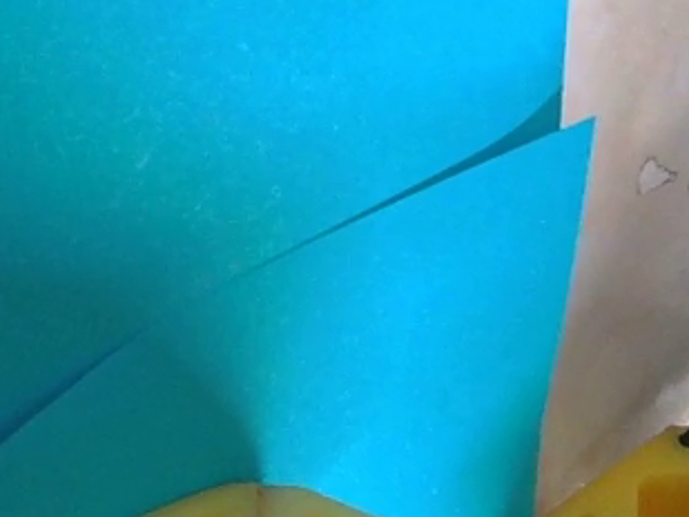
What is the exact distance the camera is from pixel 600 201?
126mm

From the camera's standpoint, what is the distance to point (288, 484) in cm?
9.0

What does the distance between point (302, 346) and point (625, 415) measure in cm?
9.2

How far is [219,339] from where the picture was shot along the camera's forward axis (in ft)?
0.27

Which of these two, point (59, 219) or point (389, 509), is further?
point (389, 509)

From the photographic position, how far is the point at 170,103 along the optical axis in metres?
0.07

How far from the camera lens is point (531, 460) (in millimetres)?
140

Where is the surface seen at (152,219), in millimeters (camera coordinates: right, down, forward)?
(-16, -3, 70)

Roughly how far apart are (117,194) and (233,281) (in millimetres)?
16

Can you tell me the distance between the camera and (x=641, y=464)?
0.482 feet

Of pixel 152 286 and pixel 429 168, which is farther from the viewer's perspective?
pixel 429 168

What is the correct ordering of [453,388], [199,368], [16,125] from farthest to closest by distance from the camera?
[453,388] > [199,368] > [16,125]

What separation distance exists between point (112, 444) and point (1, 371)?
15 mm

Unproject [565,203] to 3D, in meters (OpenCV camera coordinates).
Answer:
(0.028, -0.007, 0.116)

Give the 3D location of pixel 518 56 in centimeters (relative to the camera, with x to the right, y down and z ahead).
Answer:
(1.9, -2.2, 9.7)

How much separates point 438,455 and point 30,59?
3.13 inches

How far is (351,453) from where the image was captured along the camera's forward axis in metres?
0.10

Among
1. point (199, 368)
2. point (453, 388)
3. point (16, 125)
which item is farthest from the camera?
point (453, 388)

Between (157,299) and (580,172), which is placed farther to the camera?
(580,172)

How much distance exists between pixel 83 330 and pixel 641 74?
0.278ft

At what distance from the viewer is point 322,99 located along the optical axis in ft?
0.26

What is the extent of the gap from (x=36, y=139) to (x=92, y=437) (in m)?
0.03

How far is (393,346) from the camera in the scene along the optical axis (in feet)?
0.33
